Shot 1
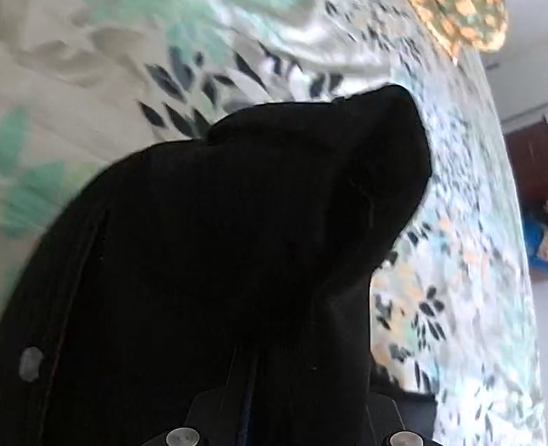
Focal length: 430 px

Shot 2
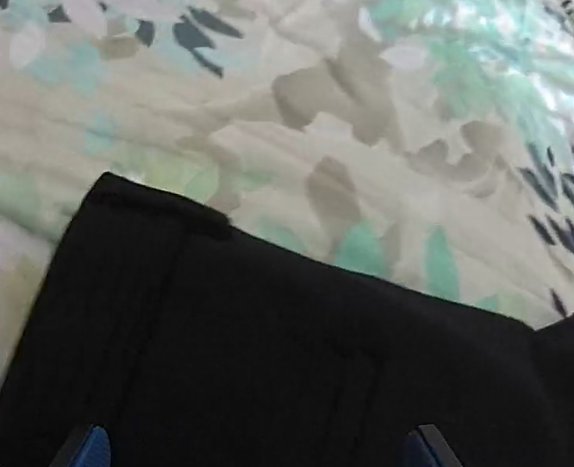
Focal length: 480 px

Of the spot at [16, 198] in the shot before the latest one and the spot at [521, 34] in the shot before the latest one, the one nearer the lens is the spot at [16, 198] in the shot before the latest one.
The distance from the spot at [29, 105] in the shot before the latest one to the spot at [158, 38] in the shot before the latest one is 6 in.
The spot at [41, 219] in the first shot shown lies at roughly 10 in from the camera.
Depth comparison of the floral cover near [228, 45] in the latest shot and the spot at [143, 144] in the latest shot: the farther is the floral cover near [228, 45] in the latest shot.
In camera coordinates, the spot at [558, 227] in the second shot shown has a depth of 13 in.
